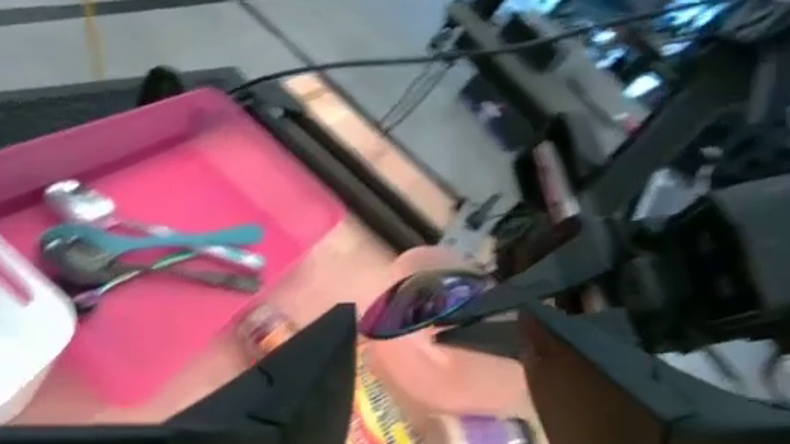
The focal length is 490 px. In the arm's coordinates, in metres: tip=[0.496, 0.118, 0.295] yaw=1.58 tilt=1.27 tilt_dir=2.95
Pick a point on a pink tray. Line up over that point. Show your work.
Pink tray: at (189, 181)
Spot straight below the gripper: below the image
Offset right in the image ≈ -0.069 m
Offset up in the image ≈ 0.317 m
Image right, in the arm's axes = (cos(yaw), sin(yaw)) = (cos(1.58), sin(1.58)) = (-0.009, 1.000)
Image up, in the arm's axes = (-sin(yaw), cos(yaw)) = (-1.000, -0.009)
Move = offset right × image right + offset up × image up = -0.069 × (-0.009, 1.000) + 0.317 × (-1.000, -0.009) = (-0.316, -0.072) m
Goal = tip + move = (0.496, 0.118) + (-0.316, -0.072) = (0.180, 0.046) m
Distance to move = √((-0.316)² + (-0.072)²) = 0.324 m
Lined up before the move (within 0.02 m)? 0.324 ≥ 0.02, so no
